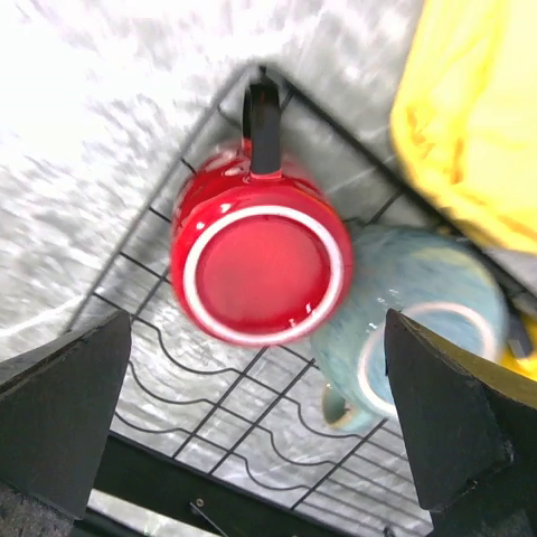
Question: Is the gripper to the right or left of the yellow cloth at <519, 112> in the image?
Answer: Left.

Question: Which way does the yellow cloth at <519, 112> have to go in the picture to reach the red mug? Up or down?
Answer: Down.

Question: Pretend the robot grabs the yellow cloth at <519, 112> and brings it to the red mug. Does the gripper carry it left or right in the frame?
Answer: Left.

